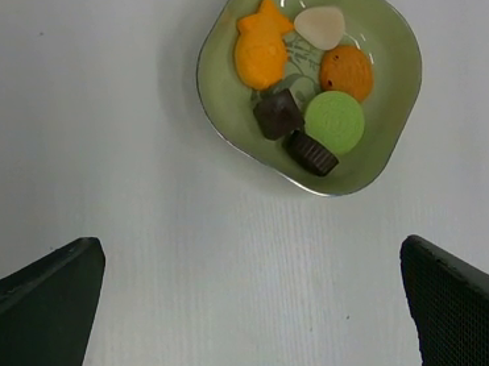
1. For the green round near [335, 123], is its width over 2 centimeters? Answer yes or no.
yes
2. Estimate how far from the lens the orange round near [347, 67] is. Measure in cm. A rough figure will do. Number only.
36
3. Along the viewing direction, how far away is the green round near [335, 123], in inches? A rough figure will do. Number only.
14
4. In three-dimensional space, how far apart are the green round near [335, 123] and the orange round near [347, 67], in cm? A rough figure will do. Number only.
4
